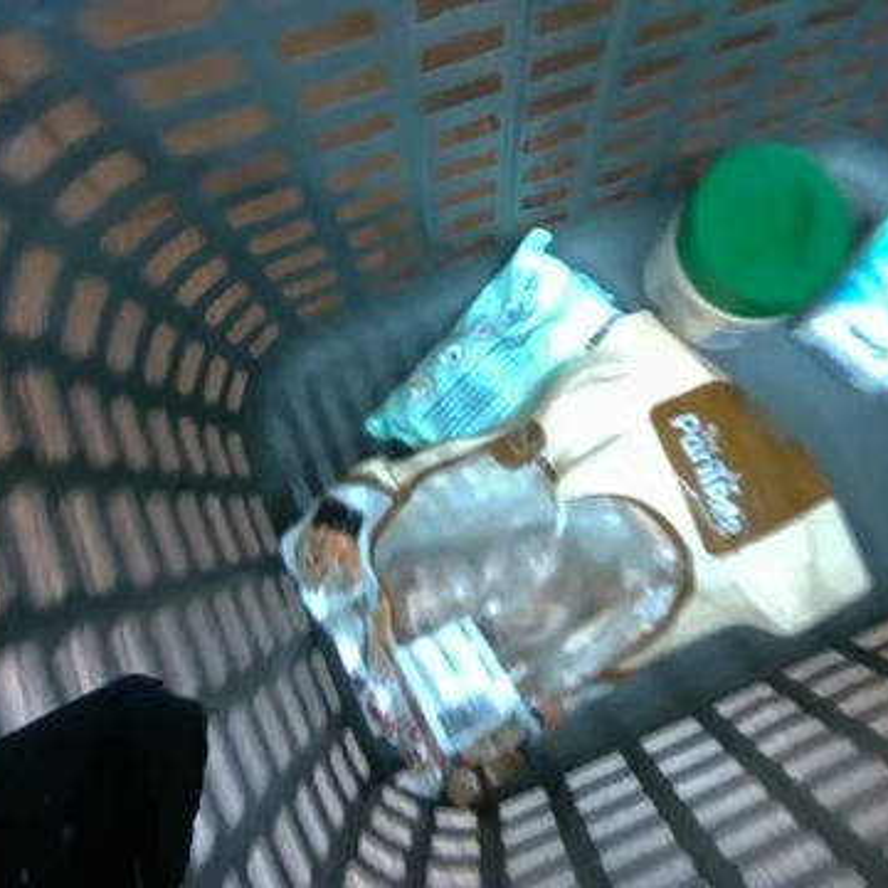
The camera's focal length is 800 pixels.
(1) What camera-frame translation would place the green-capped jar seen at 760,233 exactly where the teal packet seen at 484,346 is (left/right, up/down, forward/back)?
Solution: 11.4 cm to the left, 4.2 cm down, 3.1 cm forward
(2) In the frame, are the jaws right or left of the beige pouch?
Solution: Left
